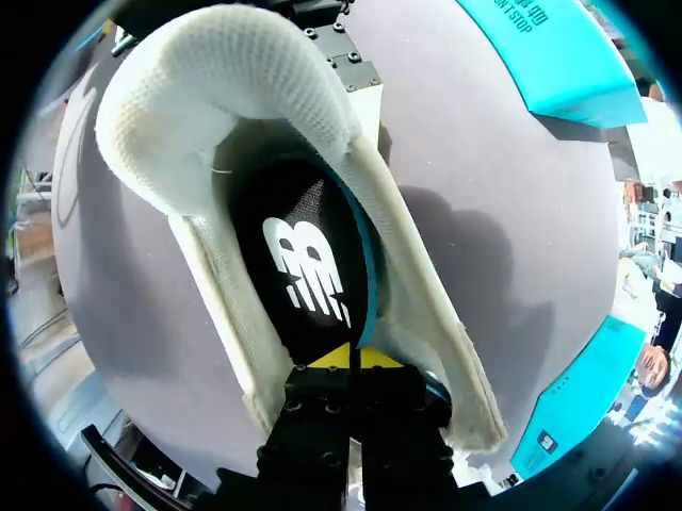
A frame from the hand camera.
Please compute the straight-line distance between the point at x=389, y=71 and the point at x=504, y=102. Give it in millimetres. 115 millimetres
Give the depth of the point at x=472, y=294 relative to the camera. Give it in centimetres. 16.2 centimetres
